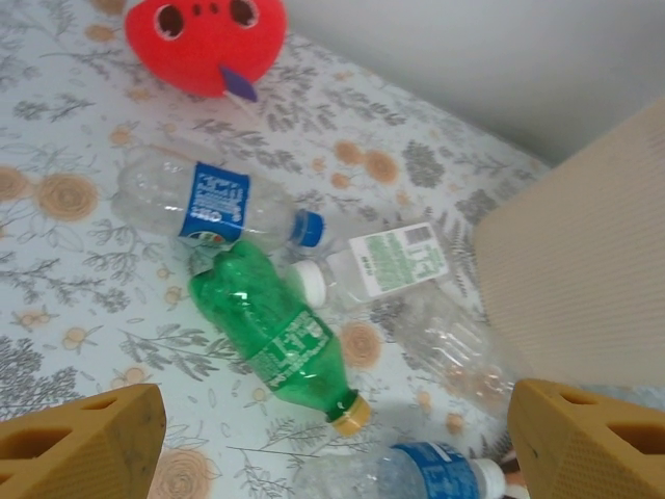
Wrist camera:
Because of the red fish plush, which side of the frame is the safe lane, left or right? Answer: Right
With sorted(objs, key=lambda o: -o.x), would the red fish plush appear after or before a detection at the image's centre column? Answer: After
